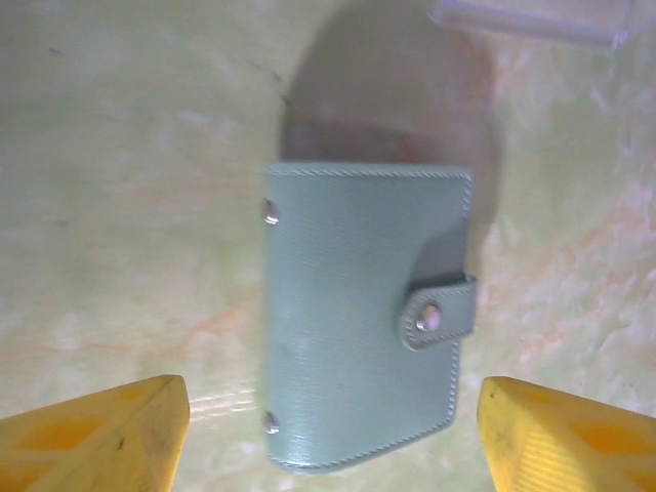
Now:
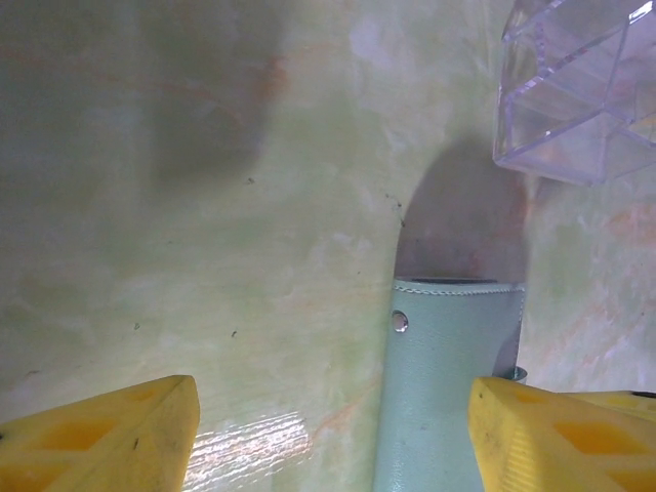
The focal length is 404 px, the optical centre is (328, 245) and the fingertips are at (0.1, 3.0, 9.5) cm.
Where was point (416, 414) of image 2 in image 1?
[296, 316]
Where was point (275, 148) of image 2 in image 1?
[81, 11]
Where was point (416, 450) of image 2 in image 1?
[299, 356]
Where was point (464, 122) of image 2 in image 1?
out of view
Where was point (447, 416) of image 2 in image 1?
[340, 320]
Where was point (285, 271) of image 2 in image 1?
[119, 155]
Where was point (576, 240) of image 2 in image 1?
[589, 123]
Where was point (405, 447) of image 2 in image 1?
[285, 352]
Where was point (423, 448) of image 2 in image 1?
[308, 355]
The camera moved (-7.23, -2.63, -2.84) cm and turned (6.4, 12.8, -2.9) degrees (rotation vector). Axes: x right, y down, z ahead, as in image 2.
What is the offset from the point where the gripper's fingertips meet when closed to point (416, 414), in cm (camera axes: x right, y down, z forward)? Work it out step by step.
In image 1: (296, 316)
Lens distortion: small
Without the rotation = (296, 316) rotated by (-6.4, -12.8, 2.9) degrees = (195, 364)
Parallax in x = 195 − 416 = -221 px
Pixels from centre = 195 − 328 = -133 px
Depth = (focal length × move right − pixels from centre × move ahead) ÷ parallax = (404 × (-7.23) − (-133) × (-2.84)) ÷ (-221) = (-2920.92 − 377.72) ÷ (-221) = -3298.64 ÷ (-221) = 14.9 cm
Right of the camera = (x − centre x) × depth ÷ focal length = (416 − 328) × 14.9 ÷ 404 = 3.2 cm
Down from the camera = (y − centre y) × depth ÷ focal length = (414 − 245) × 14.9 ÷ 404 = 6.2 cm
Offset = (right, down, depth) − fingertips = (3.2, 6.2, 14.9) − (0.1, 3.0, 9.5) = (3.1, 3.2, 5.4) cm
Between the fingers? no
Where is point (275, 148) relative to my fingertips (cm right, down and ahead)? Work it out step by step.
In image 1: (81, 11)
Lens distortion: small
Without the rotation = (81, 11) rotated by (-6.4, -12.8, 2.9) degrees = (-29, 18)
Parallax in x = -29 − 275 = -304 px
Pixels from centre = -29 − 328 = -357 px
Depth = (focal length × move right − pixels from centre × move ahead) ÷ parallax = (404 × (-7.23) − (-357) × (-2.84)) ÷ (-304) = (-2920.92 − 1013.88) ÷ (-304) = -3934.8 ÷ (-304) = 12.9 cm
Right of the camera = (x − centre x) × depth ÷ focal length = (275 − 328) × 12.9 ÷ 404 = -1.7 cm
Down from the camera = (y − centre y) × depth ÷ focal length = (148 − 245) × 12.9 ÷ 404 = -3.1 cm
Offset = (right, down, depth) − fingertips = (-1.7, -3.1, 12.9) − (0.1, 3.0, 9.5) = (-1.8, -6.1, 3.4) cm
Between the fingers? no
